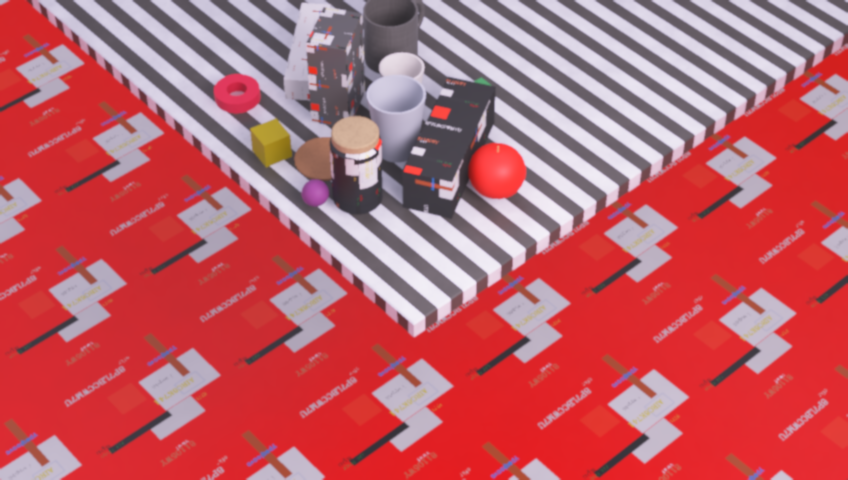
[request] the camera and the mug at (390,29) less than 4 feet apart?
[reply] No.
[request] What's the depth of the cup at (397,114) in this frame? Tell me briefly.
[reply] About 7.7 feet.
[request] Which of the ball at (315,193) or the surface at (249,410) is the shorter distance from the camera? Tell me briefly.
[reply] The ball at (315,193) is closer to the camera.
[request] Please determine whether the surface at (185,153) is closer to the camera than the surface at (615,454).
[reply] No.
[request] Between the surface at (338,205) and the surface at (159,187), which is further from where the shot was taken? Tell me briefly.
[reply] The surface at (159,187) sits farther back.
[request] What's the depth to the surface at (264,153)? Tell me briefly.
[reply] Around 7.9 feet.
